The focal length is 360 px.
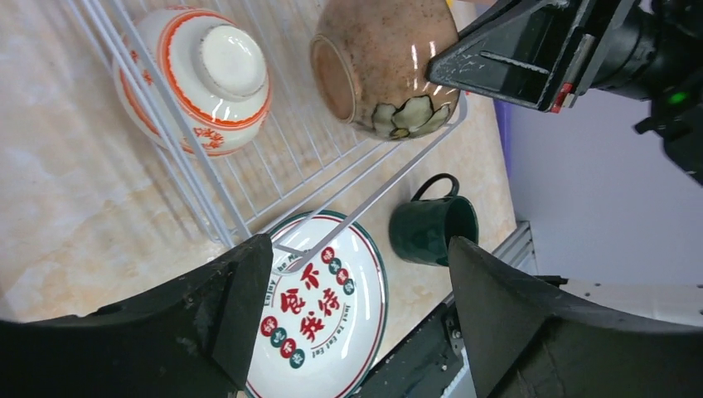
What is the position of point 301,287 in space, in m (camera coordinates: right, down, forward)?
(-0.057, 0.089, 0.363)

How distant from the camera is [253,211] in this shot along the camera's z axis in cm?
33.6

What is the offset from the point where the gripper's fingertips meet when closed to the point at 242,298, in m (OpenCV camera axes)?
(-0.036, 0.012, -0.037)

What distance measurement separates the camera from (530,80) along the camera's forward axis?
0.237 metres

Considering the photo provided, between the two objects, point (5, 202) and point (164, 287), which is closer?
point (164, 287)

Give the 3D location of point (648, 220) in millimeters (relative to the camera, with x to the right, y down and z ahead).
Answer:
(557, 40, 677)

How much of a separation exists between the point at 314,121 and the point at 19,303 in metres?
0.283

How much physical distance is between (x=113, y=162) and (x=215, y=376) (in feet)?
0.753

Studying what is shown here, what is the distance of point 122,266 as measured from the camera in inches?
10.16

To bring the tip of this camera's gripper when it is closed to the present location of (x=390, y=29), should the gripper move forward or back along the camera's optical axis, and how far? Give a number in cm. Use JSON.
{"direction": "forward", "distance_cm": 6.5}

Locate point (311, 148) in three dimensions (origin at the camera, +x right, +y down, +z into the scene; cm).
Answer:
(-5.0, -5.6, 39.1)

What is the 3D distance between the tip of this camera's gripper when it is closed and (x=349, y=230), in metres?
0.248

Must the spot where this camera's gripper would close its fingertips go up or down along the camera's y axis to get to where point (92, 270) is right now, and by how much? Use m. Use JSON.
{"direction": "down", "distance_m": 0.030}

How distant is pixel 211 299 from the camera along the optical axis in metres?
0.090

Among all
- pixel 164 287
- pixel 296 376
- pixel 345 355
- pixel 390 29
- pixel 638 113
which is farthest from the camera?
pixel 638 113

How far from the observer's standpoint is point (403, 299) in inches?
19.13

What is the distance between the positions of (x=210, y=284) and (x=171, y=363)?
0.077 feet

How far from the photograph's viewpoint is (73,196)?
240 millimetres

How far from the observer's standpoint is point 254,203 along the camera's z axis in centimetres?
33.7

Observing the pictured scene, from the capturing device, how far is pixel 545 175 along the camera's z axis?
2.545ft

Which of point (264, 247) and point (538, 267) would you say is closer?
point (264, 247)

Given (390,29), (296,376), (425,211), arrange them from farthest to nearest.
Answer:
(425,211) → (296,376) → (390,29)

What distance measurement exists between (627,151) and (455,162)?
1.125 feet

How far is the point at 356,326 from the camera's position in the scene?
0.410 m

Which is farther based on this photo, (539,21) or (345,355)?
(345,355)

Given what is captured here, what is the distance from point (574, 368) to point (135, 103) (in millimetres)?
269

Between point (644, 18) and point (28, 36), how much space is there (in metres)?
0.408
